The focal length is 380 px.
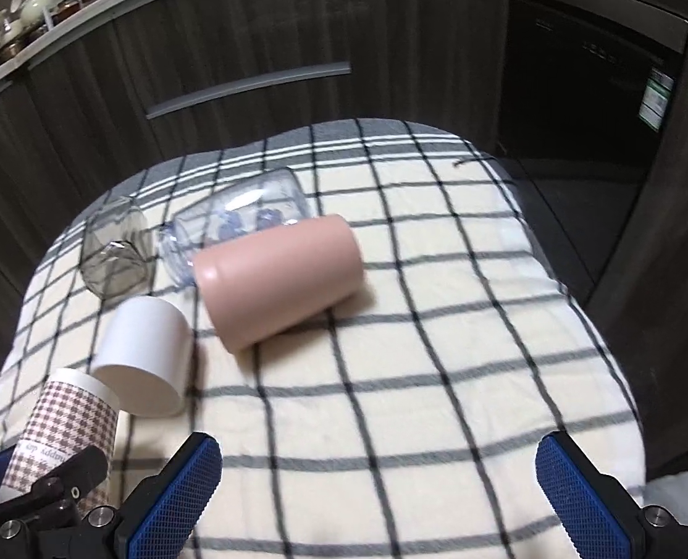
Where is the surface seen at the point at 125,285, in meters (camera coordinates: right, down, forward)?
(-0.207, -0.001, 0.319)

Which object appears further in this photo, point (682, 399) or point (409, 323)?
point (682, 399)

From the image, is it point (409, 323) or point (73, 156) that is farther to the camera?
point (73, 156)

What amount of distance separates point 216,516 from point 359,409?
0.365ft

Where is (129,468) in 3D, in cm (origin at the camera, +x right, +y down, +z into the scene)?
(-15.2, 12.3, 20.8)

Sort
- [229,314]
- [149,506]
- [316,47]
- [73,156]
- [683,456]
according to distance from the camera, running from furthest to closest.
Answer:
[73,156], [316,47], [683,456], [229,314], [149,506]

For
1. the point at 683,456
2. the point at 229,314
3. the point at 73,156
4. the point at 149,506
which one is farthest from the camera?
the point at 73,156

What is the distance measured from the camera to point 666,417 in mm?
370

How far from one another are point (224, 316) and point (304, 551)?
0.467 feet

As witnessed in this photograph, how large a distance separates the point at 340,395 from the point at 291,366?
41mm

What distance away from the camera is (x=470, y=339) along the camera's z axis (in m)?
0.244

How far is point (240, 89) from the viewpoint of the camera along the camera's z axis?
2.986ft

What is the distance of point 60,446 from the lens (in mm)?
143

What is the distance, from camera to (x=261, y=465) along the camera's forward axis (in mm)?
204

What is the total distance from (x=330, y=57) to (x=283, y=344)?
2.827ft

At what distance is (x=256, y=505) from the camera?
187mm

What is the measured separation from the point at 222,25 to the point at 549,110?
78.7cm

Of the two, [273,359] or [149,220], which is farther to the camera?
[149,220]

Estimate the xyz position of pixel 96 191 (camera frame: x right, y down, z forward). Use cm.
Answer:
(-85.0, -32.5, 108.4)

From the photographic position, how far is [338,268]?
24.4 cm

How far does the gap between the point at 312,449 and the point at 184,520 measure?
5.42 inches

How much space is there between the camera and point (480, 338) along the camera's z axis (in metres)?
0.243

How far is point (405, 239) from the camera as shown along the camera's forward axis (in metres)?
0.318
